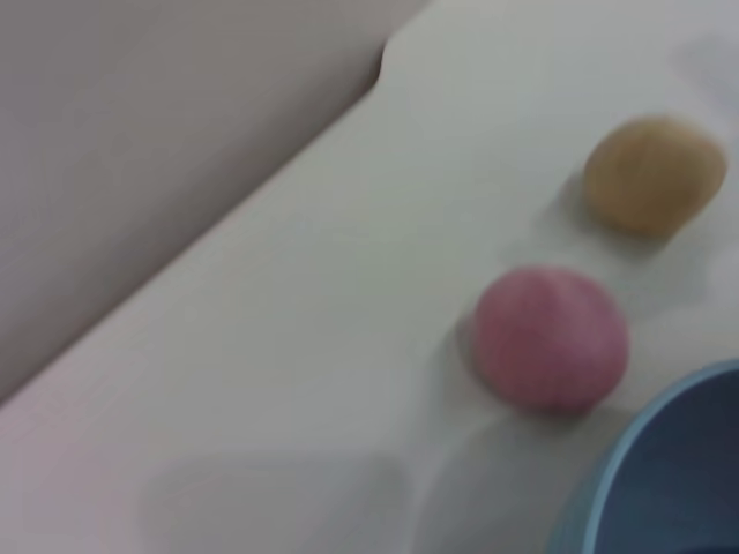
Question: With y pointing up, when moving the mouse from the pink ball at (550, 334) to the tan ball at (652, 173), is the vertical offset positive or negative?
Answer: positive

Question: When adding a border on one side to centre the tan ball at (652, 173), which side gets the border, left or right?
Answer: right

